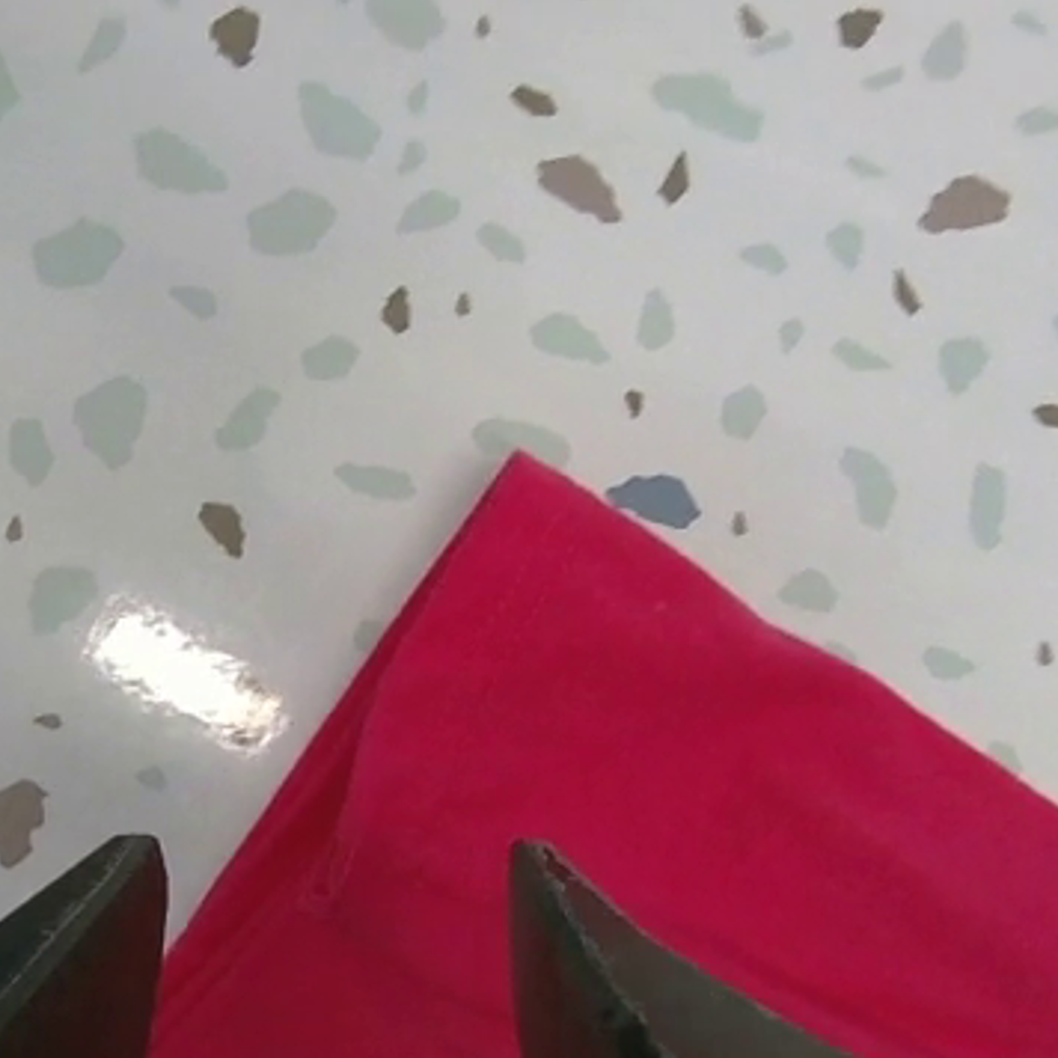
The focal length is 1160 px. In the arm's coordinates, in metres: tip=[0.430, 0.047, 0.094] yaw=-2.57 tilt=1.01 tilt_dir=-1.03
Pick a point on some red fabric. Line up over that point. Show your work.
Red fabric: pixel (572, 693)
Spot straight below the gripper: (324, 866)
Offset right in the picture ≈ 0.049 m
Offset up in the picture ≈ 0.035 m
Picture right, in the arm's axes = (cos(yaw), sin(yaw)) = (cos(-2.57), sin(-2.57)) = (-0.841, -0.541)
Picture up, in the arm's axes = (-sin(yaw), cos(yaw)) = (0.541, -0.841)
Move = offset right * picture right + offset up * picture up = 0.049 * (-0.841, -0.541) + 0.035 * (0.541, -0.841) = (-0.022, -0.056) m
Target = tip + move = (0.430, 0.047) + (-0.022, -0.056) = (0.408, -0.009) m
Distance to move = sqrt((-0.022)^2 + (-0.056)^2) = 0.060 m
Already lined up (within 0.02 m)? 0.060 >= 0.02, so no
